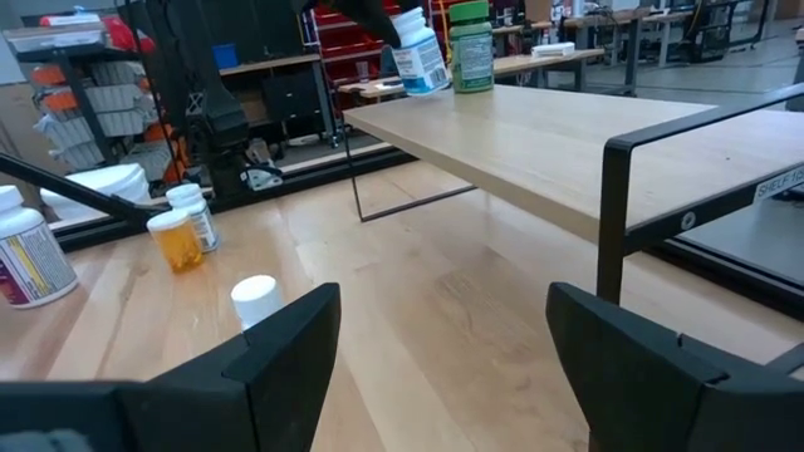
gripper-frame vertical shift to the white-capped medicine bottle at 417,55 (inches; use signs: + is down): -3
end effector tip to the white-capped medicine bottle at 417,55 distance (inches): 15
